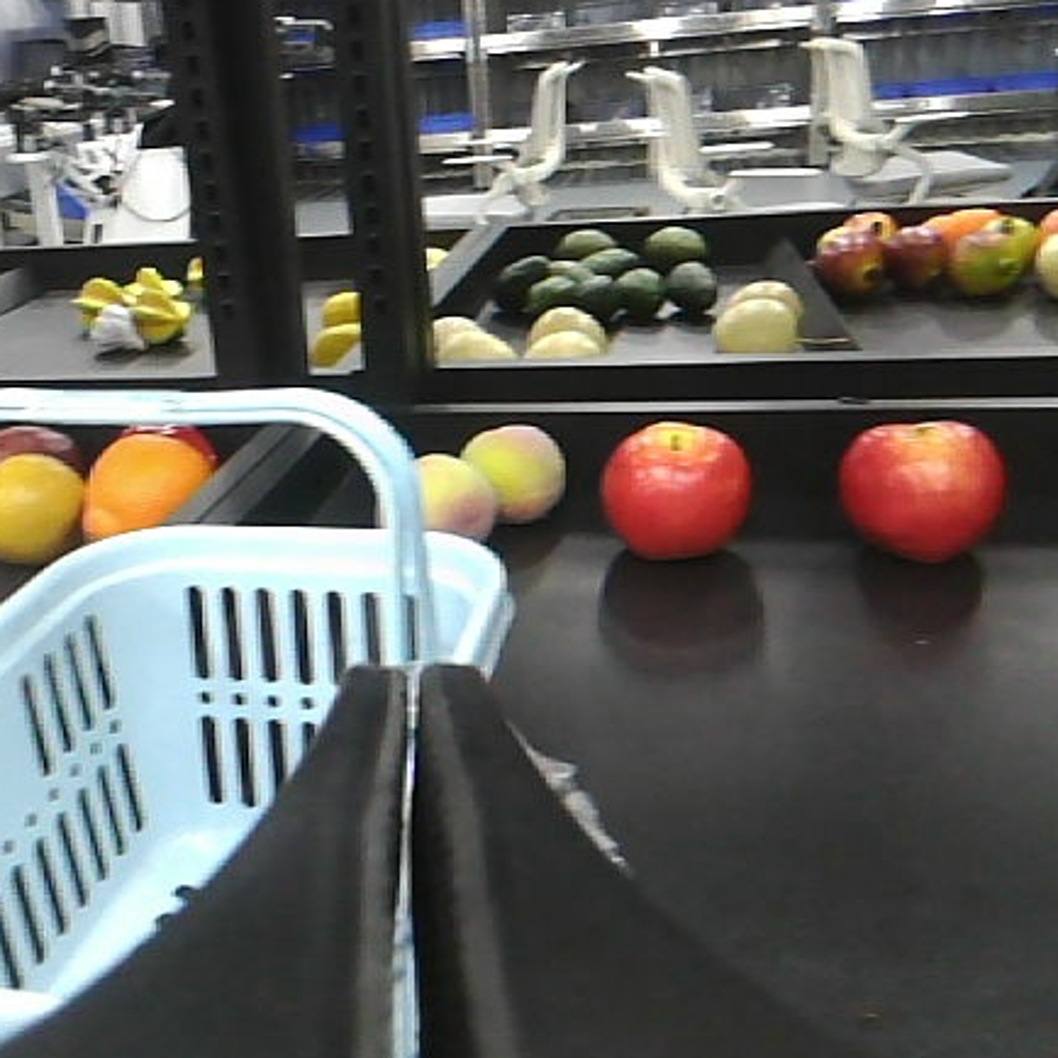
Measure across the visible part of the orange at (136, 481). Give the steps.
Actual span ≈ 8.8 cm
Opposite edges: (87, 493), (208, 464)
Span in pixels = √((208 - 87)² + (493 - 464)²) = 124 px
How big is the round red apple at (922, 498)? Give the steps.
Actual span ≈ 9.0 cm
Opposite edges: (922, 422), (922, 561)
Span in pixels = 561 - 422 = 139 px
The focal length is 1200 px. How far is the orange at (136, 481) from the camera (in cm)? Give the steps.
Depth = focal length · actual span / span in pixels = 1200 · 8.8 / 124 = 85.2 cm
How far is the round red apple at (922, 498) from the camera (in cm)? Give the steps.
Depth = focal length · actual span / span in pixels = 1200 · 9.0 / 139 = 77.7 cm
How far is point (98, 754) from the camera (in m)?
0.524
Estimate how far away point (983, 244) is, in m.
1.371
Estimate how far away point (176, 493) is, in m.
0.867
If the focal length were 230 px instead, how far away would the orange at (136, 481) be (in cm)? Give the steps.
Depth = focal length · actual span / span in pixels = 230 · 8.8 / 124 = 16.3 cm
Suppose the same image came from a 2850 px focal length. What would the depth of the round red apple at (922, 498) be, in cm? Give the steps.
Depth = focal length · actual span / span in pixels = 2850 · 9.0 / 139 = 184.5 cm
